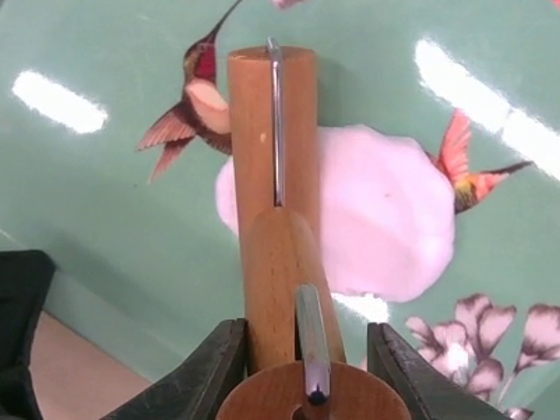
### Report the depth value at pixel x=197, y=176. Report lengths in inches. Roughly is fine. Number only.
10

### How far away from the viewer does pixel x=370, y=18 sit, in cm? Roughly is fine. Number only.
23

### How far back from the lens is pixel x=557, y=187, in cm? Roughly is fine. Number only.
24

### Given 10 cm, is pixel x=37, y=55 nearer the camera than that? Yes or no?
No.

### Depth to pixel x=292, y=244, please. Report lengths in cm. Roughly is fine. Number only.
17

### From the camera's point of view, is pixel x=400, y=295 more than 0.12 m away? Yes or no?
Yes.

